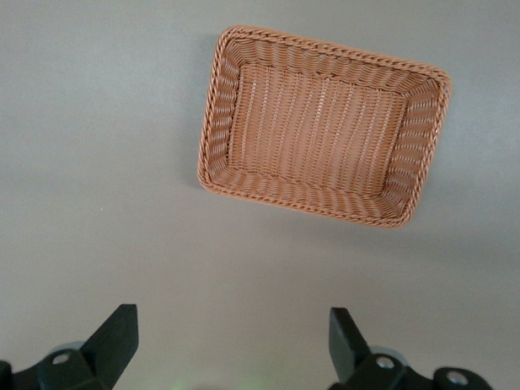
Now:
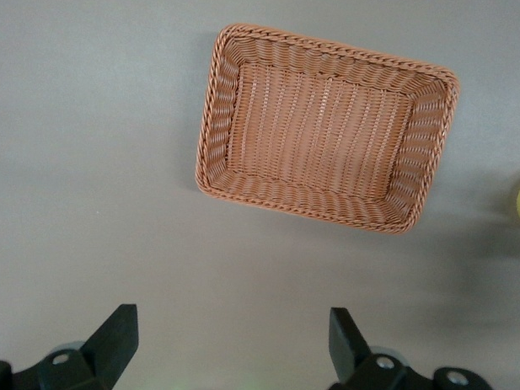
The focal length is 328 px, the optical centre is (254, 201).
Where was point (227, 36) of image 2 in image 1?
[228, 38]
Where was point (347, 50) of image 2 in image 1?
[343, 51]
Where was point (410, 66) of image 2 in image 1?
[403, 66]
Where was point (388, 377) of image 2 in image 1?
on the gripper
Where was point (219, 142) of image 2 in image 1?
[220, 140]
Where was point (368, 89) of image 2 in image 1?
[364, 89]
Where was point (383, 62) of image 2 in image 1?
[378, 62]
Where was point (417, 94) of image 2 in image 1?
[411, 93]
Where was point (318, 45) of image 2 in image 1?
[316, 46]
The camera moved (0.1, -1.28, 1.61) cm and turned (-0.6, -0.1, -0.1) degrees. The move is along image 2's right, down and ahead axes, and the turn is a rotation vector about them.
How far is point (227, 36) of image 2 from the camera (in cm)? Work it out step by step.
In image 1: (228, 38)
Lens distortion: small
With the camera's turn undone = (228, 38) rotated by (0.6, 0.1, 0.1) degrees = (229, 34)
Parallax in x = 229 − 227 = 2 px, too small to triangulate
Depth by eye ≈ 43.6 cm
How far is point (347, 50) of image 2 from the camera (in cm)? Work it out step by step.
In image 1: (343, 51)
Lens distortion: small
With the camera's turn undone = (343, 51) rotated by (0.6, 0.1, 0.1) degrees = (344, 47)
Parallax in x = 344 − 347 = -3 px, too small to triangulate
Depth by eye ≈ 44.1 cm
